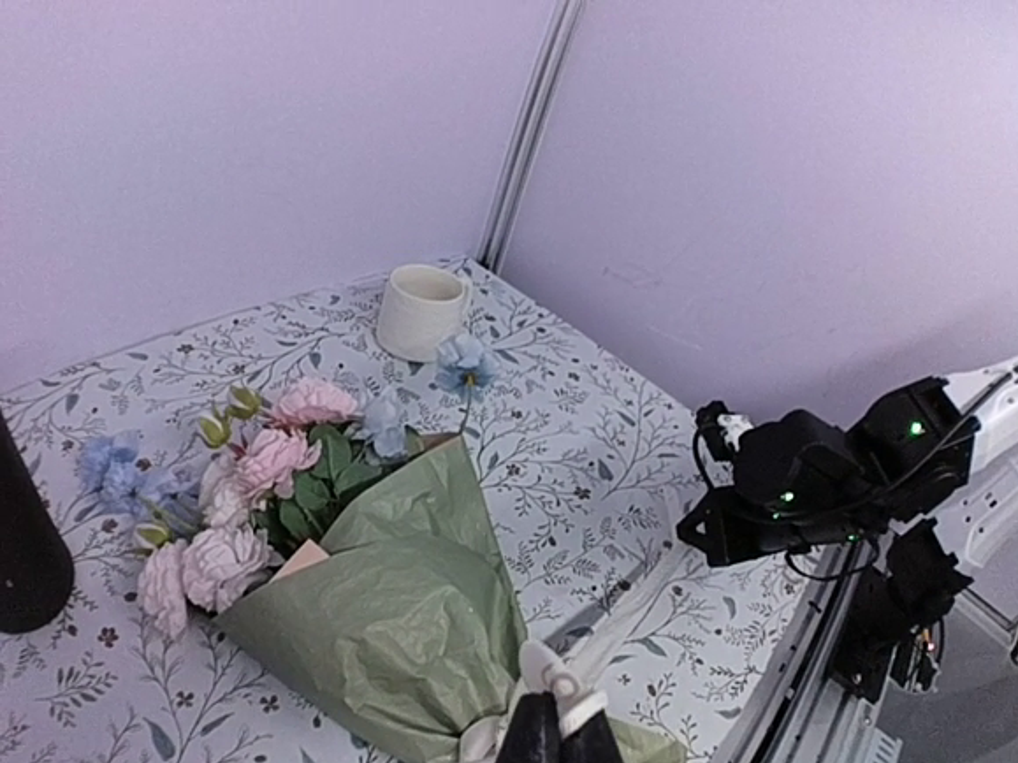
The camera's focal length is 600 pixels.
Measure the width of the cream mug from the image. Measure in inches. Round it. Write numbers in words. Four inches
Which of the sage-green paper located at [399, 633] and the cream mug is at the greater distance from the camera? The cream mug
